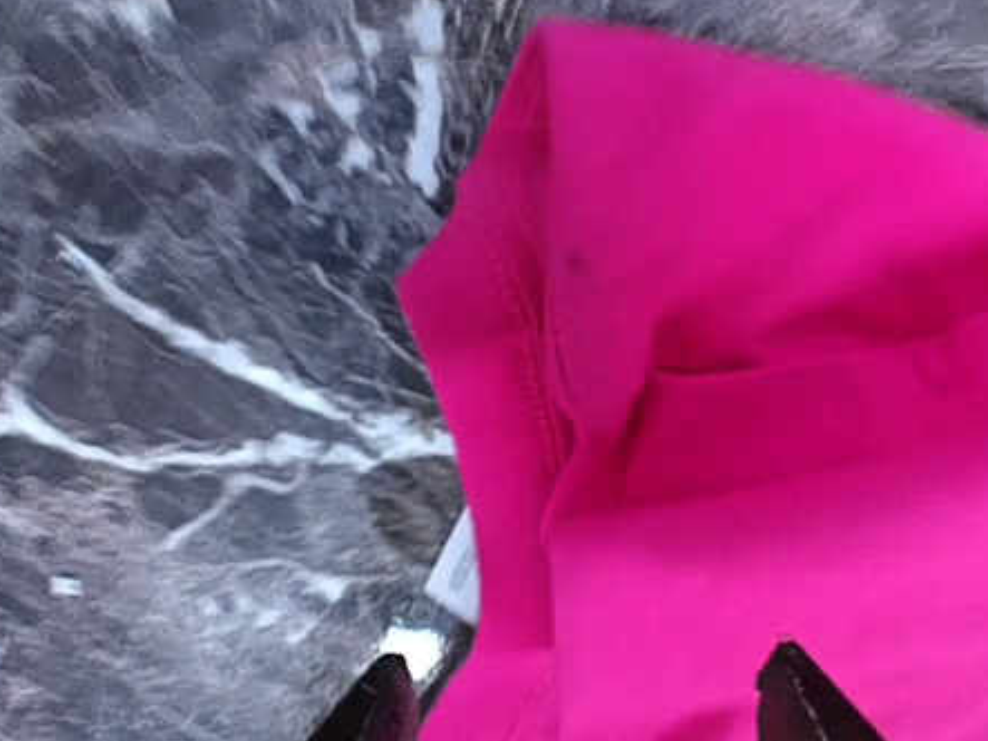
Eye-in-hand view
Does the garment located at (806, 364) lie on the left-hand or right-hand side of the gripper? Right
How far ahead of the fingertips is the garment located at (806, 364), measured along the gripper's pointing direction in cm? About 6.4 centimetres
